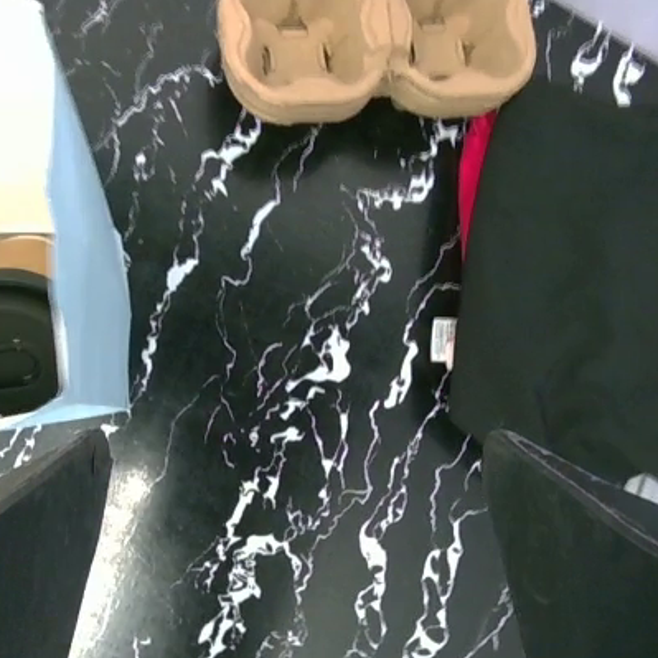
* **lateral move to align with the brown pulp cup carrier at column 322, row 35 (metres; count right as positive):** 0.018
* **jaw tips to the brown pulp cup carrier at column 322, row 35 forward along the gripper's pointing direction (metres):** 0.387
